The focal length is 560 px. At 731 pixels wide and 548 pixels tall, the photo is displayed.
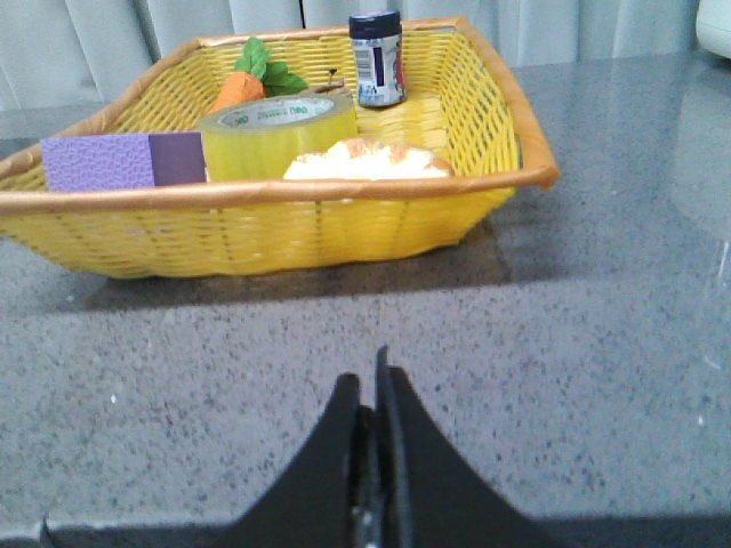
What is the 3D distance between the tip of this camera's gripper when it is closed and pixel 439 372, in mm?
117

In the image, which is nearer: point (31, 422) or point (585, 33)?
point (31, 422)

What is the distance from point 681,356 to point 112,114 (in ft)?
1.310

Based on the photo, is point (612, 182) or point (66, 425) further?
point (612, 182)

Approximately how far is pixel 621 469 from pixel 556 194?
0.219 metres

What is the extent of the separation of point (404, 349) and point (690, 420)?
0.109m

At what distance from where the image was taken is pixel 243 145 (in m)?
0.348

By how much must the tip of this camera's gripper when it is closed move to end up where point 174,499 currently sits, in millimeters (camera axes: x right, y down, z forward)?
(-67, 48, 73)

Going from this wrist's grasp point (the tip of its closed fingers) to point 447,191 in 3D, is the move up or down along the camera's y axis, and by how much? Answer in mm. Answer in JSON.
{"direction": "up", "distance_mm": 64}

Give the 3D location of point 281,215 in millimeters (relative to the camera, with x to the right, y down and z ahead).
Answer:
(-43, -23, 272)

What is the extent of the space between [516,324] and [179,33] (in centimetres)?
61.8

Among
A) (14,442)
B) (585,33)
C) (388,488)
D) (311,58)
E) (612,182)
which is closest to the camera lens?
(388,488)

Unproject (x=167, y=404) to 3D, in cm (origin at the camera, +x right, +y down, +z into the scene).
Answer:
(-8.3, 5.8, 23.0)

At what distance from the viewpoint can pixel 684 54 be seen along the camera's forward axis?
674mm

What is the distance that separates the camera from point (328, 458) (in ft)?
0.267

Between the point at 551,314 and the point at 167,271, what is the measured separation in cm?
20.5

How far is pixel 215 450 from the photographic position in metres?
0.207

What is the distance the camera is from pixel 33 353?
0.271 m

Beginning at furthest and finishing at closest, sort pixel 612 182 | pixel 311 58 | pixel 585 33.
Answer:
1. pixel 585 33
2. pixel 311 58
3. pixel 612 182

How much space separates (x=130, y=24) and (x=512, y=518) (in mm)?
761

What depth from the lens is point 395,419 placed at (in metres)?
0.092

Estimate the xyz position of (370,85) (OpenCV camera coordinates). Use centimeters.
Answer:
(0.1, -16.7, 52.8)

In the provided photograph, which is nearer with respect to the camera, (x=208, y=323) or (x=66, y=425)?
(x=66, y=425)

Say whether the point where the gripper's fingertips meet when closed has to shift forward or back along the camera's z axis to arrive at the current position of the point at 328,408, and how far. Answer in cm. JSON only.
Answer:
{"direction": "back", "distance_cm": 2.0}

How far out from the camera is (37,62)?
71.6 centimetres

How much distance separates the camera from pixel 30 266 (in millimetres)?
354

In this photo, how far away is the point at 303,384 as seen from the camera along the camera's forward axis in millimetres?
233
